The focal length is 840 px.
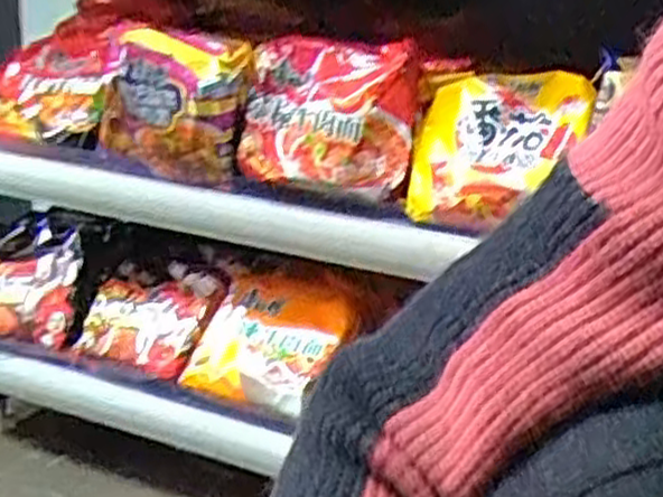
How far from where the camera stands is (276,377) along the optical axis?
2.443 ft

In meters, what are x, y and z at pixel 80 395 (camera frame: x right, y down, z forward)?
(-0.241, 0.141, 0.813)

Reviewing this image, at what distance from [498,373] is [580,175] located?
69 mm

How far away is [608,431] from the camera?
25.3cm

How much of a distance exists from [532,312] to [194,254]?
0.622 meters

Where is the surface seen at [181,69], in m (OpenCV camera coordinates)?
(-0.120, -0.144, 0.681)

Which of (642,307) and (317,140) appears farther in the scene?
(317,140)

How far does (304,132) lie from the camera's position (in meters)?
0.668

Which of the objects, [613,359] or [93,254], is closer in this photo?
[613,359]

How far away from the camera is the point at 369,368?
31.3 centimetres

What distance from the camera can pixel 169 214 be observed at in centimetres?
75.1

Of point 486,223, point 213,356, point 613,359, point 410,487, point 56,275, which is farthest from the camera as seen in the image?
point 56,275

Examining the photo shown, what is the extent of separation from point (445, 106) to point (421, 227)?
96 millimetres

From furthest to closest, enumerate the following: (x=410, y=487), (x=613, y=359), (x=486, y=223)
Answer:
(x=486, y=223) → (x=410, y=487) → (x=613, y=359)

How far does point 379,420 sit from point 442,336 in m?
0.038

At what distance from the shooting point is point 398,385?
0.988 feet

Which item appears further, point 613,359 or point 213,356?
point 213,356

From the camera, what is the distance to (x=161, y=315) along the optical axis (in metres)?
0.801

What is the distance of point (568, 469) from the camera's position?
25.3cm

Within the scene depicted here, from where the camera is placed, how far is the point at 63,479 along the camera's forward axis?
2.786ft

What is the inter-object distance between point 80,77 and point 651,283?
0.669m

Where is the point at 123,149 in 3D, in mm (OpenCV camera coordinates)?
(-183, -87, 748)

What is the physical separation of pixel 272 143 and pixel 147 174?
0.463ft
